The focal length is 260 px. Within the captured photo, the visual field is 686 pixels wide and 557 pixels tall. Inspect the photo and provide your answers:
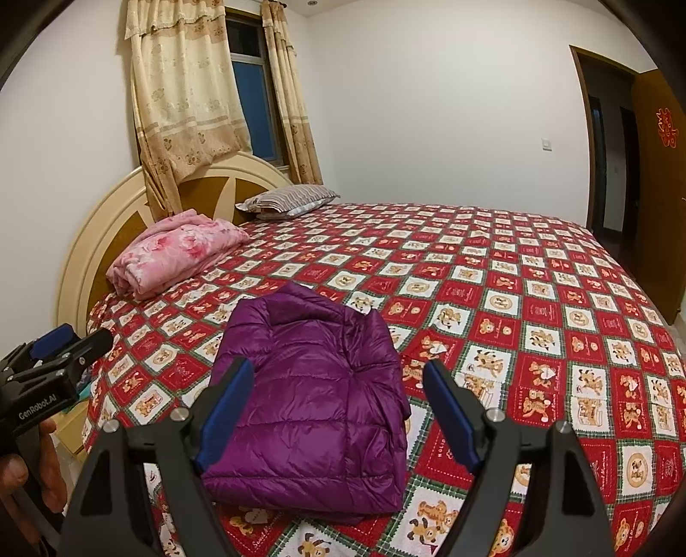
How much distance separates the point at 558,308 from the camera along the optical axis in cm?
40.6

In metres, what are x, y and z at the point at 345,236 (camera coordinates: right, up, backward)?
(0.043, 0.218, -0.996)

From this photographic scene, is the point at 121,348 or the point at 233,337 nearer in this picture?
the point at 233,337

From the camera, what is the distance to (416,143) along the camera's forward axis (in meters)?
1.865

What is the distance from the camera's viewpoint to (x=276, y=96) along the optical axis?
1.575m

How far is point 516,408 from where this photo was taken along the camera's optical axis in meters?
0.261

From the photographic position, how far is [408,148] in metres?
1.915

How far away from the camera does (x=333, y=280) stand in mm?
669

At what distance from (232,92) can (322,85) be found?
105.3cm

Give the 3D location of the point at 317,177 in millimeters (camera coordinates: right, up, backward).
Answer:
(-139, 940, -1991)

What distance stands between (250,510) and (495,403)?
0.330 meters

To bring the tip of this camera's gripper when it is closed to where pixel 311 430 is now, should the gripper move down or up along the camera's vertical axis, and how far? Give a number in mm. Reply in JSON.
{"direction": "down", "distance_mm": 95}

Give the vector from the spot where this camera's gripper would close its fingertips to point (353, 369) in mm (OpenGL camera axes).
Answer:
(23, -59, -188)

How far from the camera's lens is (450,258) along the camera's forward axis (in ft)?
2.238

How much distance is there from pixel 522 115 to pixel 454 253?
1.812 meters

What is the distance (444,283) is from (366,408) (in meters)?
0.406

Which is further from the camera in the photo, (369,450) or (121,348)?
(121,348)

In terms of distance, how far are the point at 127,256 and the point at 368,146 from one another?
204.8 centimetres

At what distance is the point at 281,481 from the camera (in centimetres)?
19.1

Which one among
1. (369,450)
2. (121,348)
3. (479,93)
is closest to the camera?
(369,450)

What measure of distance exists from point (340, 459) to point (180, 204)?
137.8 centimetres

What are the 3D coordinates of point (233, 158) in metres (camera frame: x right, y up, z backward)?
(-0.628, 0.834, -1.397)

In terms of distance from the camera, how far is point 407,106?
172.7 cm

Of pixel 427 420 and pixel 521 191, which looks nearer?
pixel 427 420

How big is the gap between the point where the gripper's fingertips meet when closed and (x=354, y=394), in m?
0.159

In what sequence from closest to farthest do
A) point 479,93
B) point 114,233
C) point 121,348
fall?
point 121,348 < point 114,233 < point 479,93

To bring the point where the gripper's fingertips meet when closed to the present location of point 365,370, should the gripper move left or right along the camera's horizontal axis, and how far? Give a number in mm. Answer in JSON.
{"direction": "right", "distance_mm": 36}
